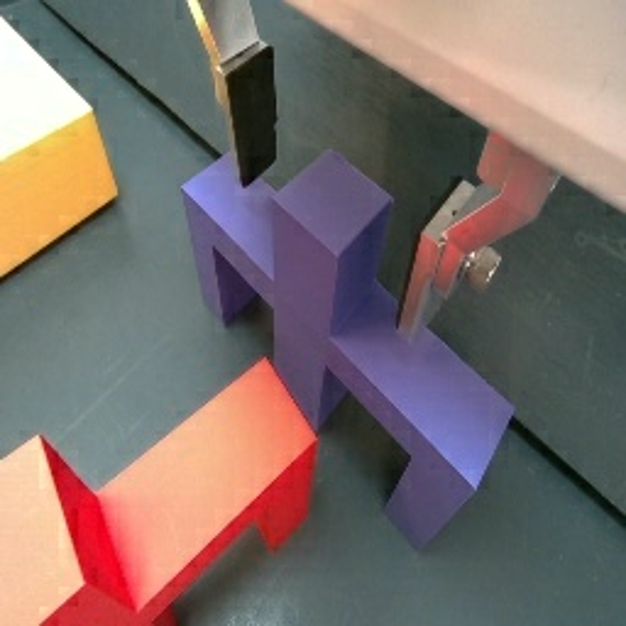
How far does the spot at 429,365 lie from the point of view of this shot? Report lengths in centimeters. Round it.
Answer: Around 14 centimeters.
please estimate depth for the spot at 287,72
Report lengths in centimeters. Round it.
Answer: Around 26 centimeters.
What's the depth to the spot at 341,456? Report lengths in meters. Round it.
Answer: Around 0.19 meters.
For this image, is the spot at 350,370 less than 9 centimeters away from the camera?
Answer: No.
